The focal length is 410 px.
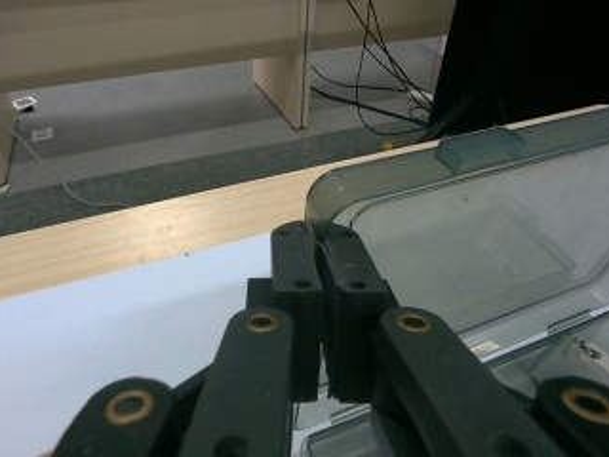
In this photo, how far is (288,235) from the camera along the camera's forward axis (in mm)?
109

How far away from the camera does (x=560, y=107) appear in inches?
47.38

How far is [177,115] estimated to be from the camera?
1883mm

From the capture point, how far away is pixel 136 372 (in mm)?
233

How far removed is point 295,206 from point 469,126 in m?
1.19

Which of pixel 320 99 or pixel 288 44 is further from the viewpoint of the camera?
pixel 320 99

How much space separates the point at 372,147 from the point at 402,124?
248mm

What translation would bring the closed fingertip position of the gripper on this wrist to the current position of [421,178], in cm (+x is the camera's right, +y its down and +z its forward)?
(3.1, -2.2, 0.5)

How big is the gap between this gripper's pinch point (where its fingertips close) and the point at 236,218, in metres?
0.27

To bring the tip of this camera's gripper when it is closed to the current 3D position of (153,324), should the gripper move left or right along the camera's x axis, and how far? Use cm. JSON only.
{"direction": "left", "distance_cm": 9.9}

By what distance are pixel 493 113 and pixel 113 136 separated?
1.47m

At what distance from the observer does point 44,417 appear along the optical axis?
0.21m

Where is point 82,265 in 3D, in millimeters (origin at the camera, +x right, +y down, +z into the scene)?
(-177, 30, 318)

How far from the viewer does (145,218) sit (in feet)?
1.20

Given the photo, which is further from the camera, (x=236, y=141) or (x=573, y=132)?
(x=236, y=141)

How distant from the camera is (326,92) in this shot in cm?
211.2

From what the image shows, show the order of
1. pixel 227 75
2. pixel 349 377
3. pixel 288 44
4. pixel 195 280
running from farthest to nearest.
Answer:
pixel 227 75, pixel 288 44, pixel 195 280, pixel 349 377

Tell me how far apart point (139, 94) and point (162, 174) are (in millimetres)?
764

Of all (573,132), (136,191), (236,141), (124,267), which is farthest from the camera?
(236,141)

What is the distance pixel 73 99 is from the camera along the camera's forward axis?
1951 mm

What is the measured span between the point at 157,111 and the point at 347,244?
6.625 feet

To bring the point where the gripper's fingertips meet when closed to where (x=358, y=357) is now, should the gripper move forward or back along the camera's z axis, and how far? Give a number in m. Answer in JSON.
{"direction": "back", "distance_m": 0.033}

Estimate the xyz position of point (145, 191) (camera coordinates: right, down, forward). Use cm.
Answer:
(-56.6, -13.2, 143.3)

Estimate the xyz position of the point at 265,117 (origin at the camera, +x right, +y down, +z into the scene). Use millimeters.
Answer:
(-184, -516, 1907)

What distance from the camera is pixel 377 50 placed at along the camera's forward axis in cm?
245.1

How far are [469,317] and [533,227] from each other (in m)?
0.06

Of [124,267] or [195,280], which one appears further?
[124,267]
